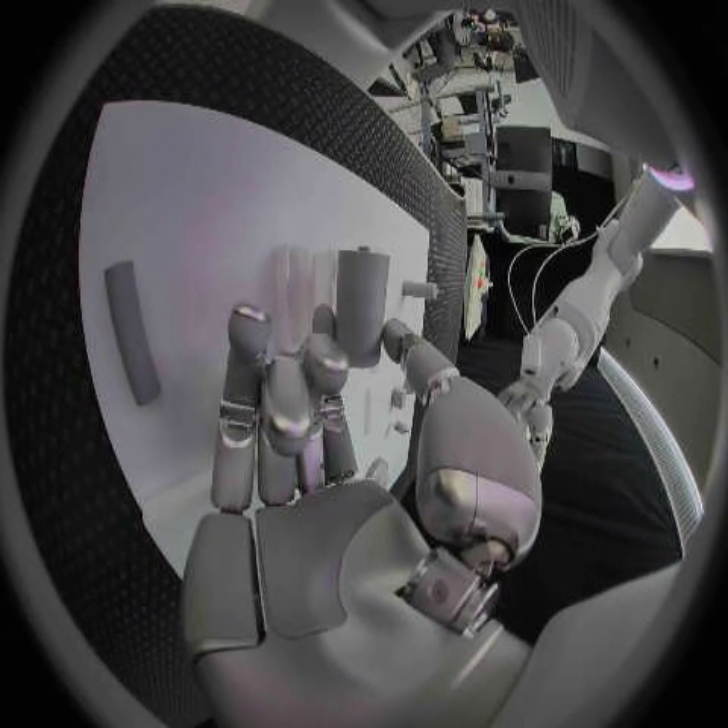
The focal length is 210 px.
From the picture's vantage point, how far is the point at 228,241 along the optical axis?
0.303ft

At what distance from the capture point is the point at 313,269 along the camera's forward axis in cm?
14.3

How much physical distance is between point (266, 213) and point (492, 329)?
8.039 ft

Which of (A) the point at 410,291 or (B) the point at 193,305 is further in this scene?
(A) the point at 410,291

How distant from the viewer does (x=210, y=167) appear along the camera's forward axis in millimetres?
73

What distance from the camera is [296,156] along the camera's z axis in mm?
111

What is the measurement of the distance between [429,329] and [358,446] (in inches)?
9.06

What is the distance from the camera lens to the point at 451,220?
408 millimetres

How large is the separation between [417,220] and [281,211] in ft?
0.75

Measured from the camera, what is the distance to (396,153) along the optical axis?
203mm

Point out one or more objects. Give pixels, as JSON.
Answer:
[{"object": "grey bar", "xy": [129, 332]}]

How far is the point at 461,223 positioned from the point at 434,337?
1.065 feet

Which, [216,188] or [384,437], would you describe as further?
[384,437]

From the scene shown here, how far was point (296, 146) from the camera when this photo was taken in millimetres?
108

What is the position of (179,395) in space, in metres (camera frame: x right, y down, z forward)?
(-0.098, 0.014, 0.085)

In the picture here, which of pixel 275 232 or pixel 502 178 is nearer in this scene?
pixel 275 232

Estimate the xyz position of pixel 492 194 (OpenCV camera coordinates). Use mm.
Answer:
(706, -717, 816)

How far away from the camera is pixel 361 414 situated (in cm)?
23.3
